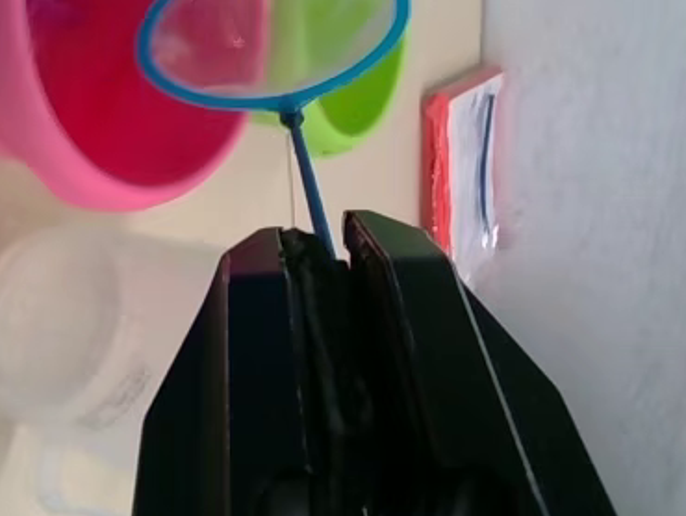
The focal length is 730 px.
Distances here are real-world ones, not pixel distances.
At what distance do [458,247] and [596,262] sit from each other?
0.256 m

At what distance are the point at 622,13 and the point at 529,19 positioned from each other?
0.293 feet

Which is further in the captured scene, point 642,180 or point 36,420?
point 642,180

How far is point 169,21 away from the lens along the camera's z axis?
17.1 centimetres

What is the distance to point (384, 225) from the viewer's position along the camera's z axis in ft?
0.272

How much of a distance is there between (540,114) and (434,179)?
235 mm

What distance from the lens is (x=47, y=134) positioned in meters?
0.169

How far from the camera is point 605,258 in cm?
83.7

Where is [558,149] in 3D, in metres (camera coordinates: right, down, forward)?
(0.231, -0.118, 0.805)

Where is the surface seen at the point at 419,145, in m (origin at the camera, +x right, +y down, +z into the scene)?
(0.062, -0.093, 0.604)

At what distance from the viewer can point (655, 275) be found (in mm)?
818

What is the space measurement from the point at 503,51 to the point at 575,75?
0.128 m

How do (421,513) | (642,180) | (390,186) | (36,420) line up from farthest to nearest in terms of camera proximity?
1. (642,180)
2. (390,186)
3. (36,420)
4. (421,513)

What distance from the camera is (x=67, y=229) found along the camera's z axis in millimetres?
266

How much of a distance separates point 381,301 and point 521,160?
770mm

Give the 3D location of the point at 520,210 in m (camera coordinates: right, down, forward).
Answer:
(0.199, -0.055, 0.848)

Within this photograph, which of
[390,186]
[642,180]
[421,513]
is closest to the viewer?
[421,513]

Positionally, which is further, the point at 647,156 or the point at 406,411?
the point at 647,156

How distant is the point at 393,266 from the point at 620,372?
34.70 inches

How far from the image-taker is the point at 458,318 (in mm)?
69

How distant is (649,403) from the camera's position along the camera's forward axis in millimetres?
883

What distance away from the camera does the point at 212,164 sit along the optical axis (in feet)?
0.717

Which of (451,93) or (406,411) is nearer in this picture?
(406,411)
